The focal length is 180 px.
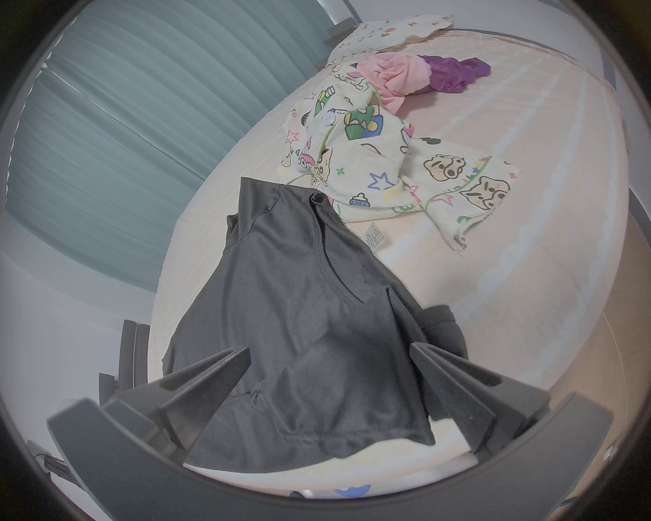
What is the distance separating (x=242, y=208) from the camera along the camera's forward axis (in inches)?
12.15

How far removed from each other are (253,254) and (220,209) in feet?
1.08

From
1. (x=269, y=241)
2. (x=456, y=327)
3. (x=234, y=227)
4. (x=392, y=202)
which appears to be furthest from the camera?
(x=234, y=227)

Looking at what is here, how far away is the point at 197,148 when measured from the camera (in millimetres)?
1050

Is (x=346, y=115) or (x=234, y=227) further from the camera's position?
(x=234, y=227)

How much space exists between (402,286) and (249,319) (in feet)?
0.63

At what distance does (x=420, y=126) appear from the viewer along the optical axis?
0.20 m

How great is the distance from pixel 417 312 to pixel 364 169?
5.31 inches

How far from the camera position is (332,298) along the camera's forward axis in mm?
168

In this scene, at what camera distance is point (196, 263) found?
42.7 cm

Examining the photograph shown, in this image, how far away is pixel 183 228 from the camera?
0.79 meters

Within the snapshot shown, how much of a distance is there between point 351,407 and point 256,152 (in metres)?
0.70

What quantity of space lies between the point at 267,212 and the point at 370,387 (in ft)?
0.93

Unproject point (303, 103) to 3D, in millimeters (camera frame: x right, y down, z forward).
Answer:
(-40, -286, 252)

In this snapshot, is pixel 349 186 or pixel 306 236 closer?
pixel 349 186

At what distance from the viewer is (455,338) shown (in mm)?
90

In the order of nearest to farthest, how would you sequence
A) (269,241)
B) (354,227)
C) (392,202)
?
(392,202)
(354,227)
(269,241)

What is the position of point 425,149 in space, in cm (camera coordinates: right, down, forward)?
(12.3, -13.8, 17.7)

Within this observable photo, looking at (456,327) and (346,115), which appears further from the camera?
(346,115)

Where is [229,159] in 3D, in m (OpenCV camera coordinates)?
(-0.524, -0.548, 0.802)

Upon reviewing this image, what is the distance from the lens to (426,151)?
17.4 cm

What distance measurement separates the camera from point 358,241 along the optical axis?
169mm

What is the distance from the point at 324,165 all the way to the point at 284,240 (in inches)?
4.45
